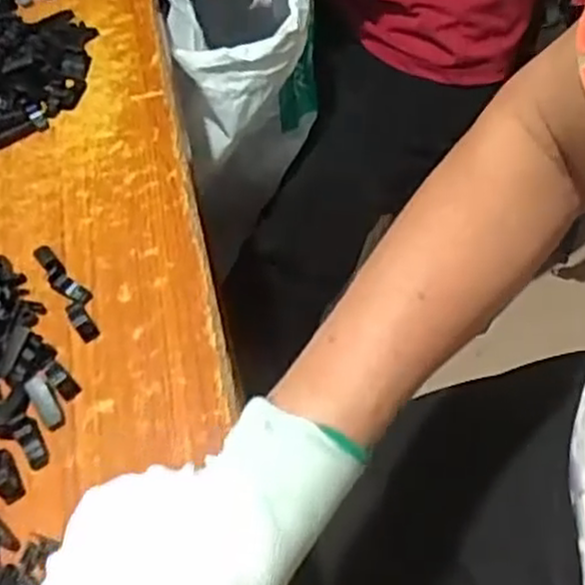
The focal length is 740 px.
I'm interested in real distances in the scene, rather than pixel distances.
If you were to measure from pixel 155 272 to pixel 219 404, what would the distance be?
108mm

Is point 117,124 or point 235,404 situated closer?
point 235,404

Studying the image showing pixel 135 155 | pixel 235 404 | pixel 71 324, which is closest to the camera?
pixel 235 404

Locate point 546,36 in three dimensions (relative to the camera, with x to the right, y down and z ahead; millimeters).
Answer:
(288, -290, 777)

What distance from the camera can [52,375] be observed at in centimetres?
48.0

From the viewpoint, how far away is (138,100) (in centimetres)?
60.4

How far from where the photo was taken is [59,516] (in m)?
0.44

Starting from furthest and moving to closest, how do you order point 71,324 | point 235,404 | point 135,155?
point 135,155
point 71,324
point 235,404

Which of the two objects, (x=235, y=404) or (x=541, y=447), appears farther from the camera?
(x=541, y=447)

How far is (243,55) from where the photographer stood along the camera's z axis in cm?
66.1

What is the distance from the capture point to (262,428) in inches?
13.42

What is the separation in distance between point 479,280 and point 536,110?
0.290 ft

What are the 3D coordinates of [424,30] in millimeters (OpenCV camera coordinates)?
(131, -262, 702)

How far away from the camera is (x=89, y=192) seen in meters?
0.56

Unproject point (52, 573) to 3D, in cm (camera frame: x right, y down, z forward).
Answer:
(-9.2, 10.8, 34.4)

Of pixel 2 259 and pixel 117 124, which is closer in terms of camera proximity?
pixel 2 259

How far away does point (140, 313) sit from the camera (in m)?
0.50

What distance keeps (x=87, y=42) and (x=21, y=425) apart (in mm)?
343

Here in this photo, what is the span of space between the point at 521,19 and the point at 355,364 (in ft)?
1.71

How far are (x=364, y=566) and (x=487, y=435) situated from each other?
11.9cm

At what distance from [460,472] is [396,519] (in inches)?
2.12

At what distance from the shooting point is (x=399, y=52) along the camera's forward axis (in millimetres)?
723

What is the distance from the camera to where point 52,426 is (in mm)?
467
